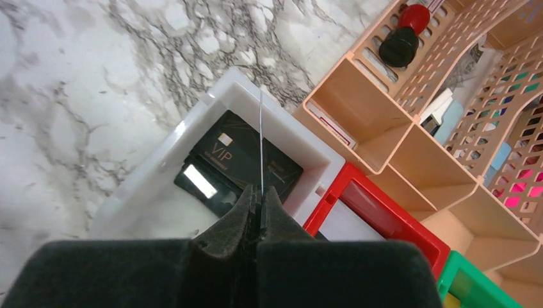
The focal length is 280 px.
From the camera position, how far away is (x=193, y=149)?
250 millimetres

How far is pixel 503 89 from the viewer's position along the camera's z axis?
1.044 ft

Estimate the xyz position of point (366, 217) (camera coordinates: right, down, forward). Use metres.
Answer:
(0.092, 0.061, 0.272)

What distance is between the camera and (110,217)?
0.595ft

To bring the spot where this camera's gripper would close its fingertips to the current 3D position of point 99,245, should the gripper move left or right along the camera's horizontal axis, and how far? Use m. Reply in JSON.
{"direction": "left", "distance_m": 0.016}

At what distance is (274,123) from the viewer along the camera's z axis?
23.1 centimetres

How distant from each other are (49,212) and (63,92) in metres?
0.111

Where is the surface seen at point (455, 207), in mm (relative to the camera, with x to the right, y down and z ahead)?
(189, 54, 286)

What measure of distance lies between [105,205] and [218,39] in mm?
207

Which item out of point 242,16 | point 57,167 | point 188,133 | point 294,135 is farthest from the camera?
point 242,16

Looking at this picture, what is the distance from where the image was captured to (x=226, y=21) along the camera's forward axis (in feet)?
1.016

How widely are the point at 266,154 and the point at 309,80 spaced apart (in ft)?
0.366

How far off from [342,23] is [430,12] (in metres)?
0.119

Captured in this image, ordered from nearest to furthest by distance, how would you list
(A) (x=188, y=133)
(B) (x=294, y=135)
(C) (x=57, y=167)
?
1. (A) (x=188, y=133)
2. (B) (x=294, y=135)
3. (C) (x=57, y=167)

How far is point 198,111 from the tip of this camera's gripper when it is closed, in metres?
0.092

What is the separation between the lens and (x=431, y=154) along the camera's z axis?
0.819 ft

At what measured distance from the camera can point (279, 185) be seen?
0.264 metres

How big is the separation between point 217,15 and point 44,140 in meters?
0.211

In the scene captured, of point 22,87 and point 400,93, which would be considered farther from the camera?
point 400,93

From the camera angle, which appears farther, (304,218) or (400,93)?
(400,93)

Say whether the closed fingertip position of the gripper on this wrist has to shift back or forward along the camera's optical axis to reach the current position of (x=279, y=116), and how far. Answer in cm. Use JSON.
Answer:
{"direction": "forward", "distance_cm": 7.1}

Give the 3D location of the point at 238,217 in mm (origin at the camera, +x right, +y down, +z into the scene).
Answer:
(-12, 21, 96)

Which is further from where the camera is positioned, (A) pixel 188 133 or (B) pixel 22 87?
(B) pixel 22 87

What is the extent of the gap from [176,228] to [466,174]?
0.265 metres

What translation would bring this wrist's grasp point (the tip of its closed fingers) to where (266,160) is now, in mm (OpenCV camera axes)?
(-2, -15, 117)

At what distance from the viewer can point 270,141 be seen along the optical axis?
0.270 m

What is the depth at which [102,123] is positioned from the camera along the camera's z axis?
261mm
